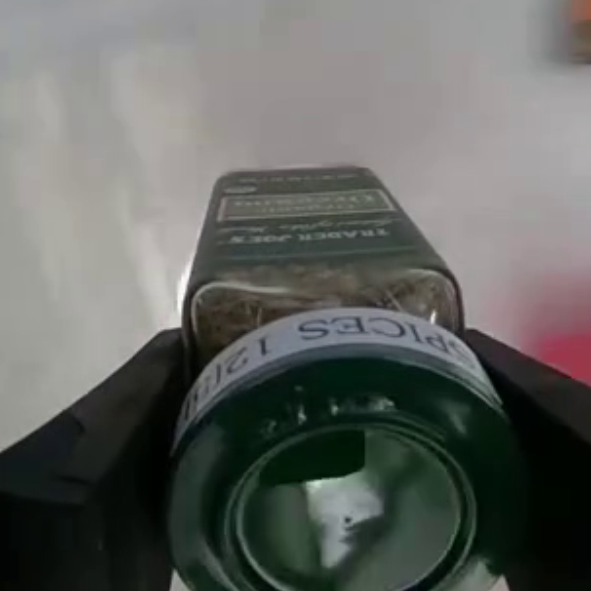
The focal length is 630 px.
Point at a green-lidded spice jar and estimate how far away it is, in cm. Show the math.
Location: (348, 482)
Opposite edges: (196, 382), (490, 382)
Size in the image = 490 - 196 = 294 px
True size ≈ 3.5 cm
Distance = focal length × true size / size in the image = 630 × 3.5 / 294 = 7.5 cm
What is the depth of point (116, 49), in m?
0.27
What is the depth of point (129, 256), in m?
0.28
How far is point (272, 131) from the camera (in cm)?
27.8
